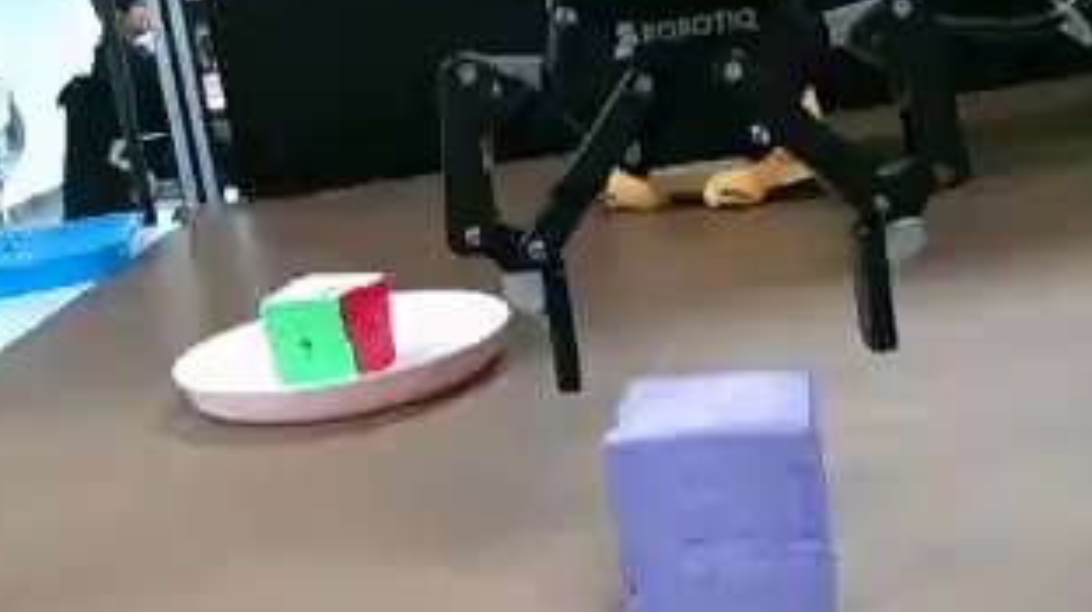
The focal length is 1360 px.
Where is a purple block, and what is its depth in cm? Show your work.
Location: (712, 456)
Edge pixels: (613, 513), (823, 499)
Size in pixels = √((823 - 613)² + (513 - 499)²) = 210 px
Actual size ≈ 5.9 cm
Depth = focal length · actual size / size in pixels = 1360 · 5.9 / 210 = 38.2 cm
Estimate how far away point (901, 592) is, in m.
0.404
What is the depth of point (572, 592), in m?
0.437
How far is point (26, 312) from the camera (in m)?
1.122
